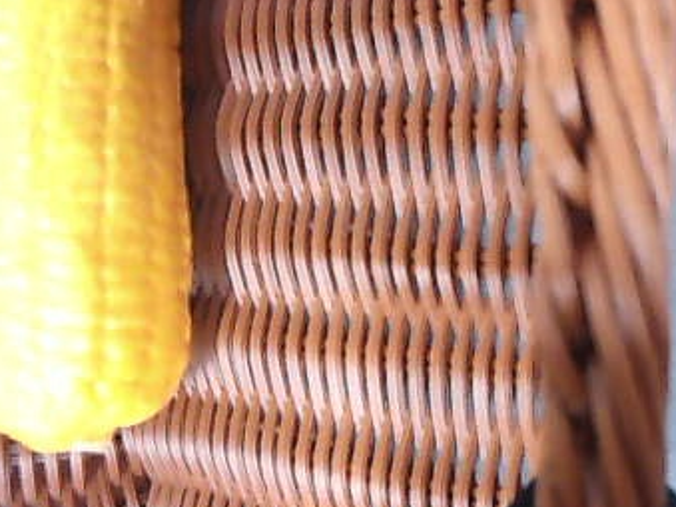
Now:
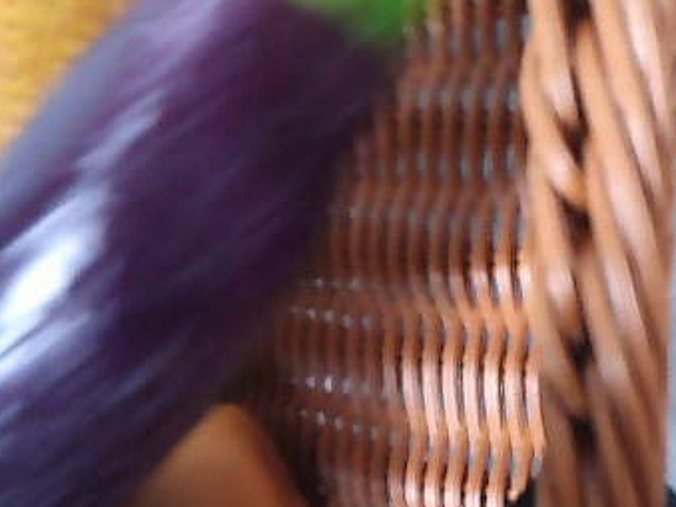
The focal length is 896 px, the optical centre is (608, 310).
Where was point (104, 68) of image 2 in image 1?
out of view
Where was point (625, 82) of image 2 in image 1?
moved
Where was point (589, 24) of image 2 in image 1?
moved
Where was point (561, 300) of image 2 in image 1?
moved
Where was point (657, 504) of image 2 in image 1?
on the gripper
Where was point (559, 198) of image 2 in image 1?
moved
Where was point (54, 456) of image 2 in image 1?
out of view
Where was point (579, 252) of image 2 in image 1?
moved
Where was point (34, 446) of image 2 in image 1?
out of view
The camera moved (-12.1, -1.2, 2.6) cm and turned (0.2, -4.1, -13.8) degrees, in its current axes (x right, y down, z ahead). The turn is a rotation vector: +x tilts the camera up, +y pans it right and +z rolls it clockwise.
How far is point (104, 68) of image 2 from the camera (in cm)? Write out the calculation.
Match in image 1: out of view, so can't triangulate
Estimated depth ≈ 11.9 cm
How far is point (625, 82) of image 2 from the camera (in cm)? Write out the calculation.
Match in image 1: it moved, so can't triangulate
Estimated depth ≈ 8.5 cm
